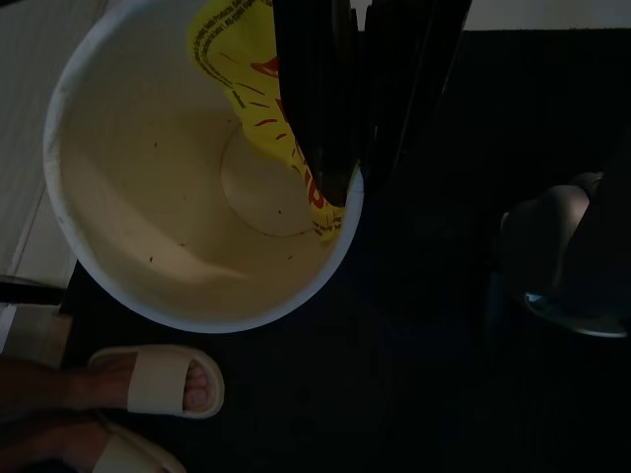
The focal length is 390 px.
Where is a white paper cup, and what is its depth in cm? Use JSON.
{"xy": [141, 197], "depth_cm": 14.8}
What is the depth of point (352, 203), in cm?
8.9
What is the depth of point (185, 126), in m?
0.16
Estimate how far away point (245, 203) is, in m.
0.19
